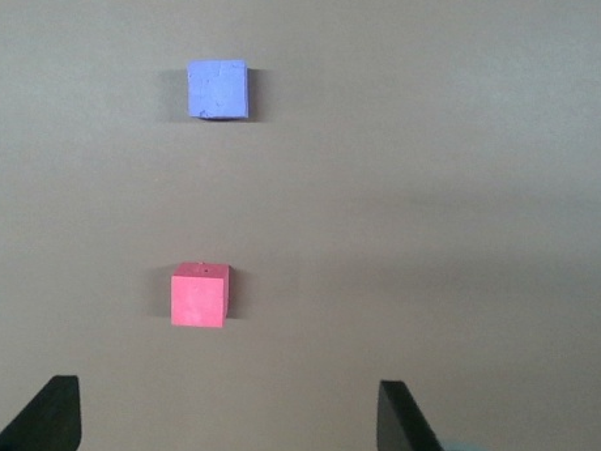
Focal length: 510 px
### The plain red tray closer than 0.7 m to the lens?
I can't spot any plain red tray.

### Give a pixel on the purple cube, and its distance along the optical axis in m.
column 220, row 90, 0.534 m

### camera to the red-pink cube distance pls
0.572 m.

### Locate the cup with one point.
I'd need a view that shows the cup, and this one doesn't.

